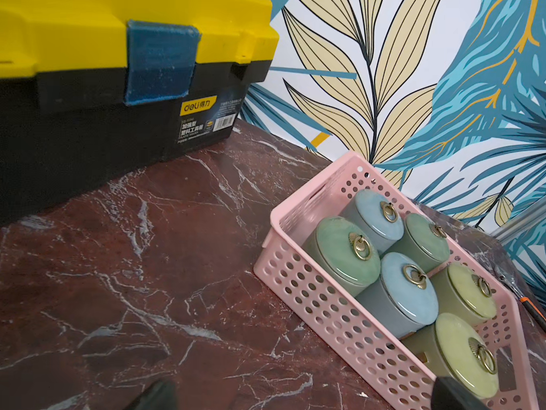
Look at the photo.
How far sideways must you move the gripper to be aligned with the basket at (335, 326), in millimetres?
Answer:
Looks like 33mm to the right.
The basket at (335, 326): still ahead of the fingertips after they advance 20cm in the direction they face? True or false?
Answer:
False.
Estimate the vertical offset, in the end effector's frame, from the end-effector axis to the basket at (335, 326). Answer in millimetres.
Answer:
It's 116mm down.
